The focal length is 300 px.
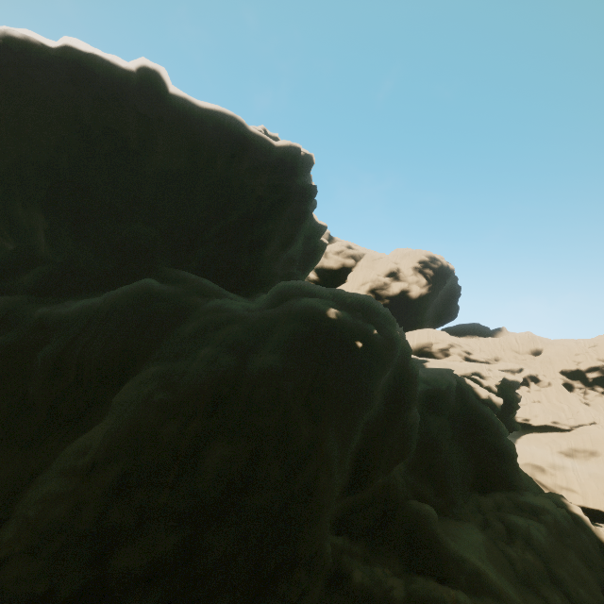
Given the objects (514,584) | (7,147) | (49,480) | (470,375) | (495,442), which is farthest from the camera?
(470,375)

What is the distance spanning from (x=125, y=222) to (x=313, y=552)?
26637 millimetres

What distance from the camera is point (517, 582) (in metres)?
16.6

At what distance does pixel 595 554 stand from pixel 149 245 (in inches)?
1547

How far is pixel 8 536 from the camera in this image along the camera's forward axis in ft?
37.7

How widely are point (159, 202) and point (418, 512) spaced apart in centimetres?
3051

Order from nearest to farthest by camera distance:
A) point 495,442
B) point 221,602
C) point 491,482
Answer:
point 221,602, point 491,482, point 495,442

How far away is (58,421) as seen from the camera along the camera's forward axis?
16.6m

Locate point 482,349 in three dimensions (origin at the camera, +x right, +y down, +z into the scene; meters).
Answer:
(41.25, 10.88, 68.94)

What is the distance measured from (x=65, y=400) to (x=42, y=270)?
1141 cm

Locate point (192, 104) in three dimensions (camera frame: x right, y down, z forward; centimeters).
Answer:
(-1003, -1803, 2755)

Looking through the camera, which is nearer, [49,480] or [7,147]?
[49,480]

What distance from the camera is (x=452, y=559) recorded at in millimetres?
15914

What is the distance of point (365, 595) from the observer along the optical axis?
15039mm

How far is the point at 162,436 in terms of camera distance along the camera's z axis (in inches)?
476

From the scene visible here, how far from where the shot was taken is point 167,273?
24.0 m

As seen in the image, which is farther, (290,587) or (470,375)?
(470,375)

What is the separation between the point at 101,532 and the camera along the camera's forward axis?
10867mm

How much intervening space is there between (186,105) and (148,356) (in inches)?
921

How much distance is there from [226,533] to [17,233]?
1081 inches

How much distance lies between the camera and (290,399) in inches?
504

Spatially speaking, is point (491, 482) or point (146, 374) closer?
point (146, 374)

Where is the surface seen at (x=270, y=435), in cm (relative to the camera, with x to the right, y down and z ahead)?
(-126, 534, 1207)
